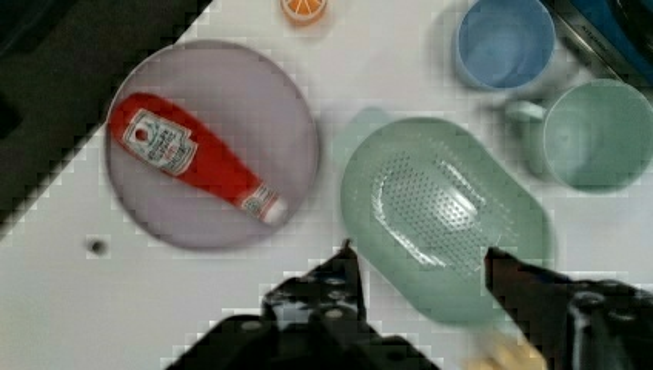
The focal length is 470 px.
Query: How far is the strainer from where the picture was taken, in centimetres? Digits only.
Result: 55.3
